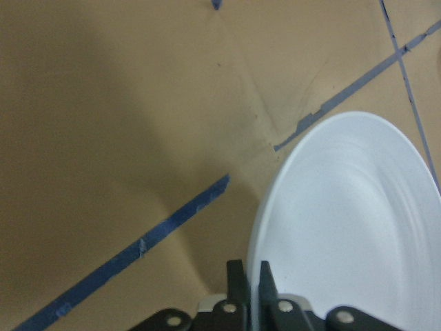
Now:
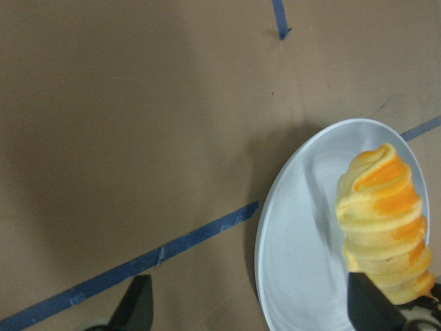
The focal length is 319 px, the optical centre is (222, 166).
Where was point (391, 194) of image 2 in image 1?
moved
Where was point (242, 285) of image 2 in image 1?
hidden
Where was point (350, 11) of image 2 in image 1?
out of view
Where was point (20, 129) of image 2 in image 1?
out of view
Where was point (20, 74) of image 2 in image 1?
out of view
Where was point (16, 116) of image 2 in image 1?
out of view
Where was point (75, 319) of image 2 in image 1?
out of view
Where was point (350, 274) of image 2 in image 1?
on the gripper
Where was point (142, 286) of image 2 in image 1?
on the gripper
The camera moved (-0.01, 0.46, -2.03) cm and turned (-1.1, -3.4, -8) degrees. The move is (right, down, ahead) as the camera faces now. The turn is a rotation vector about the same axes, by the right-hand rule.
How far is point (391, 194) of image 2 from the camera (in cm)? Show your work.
Match in image 1: it moved, so can't triangulate
Depth ≈ 21.4 cm
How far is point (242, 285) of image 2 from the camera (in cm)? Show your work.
Match in image 1: hidden, so can't triangulate
Depth ≈ 23.3 cm
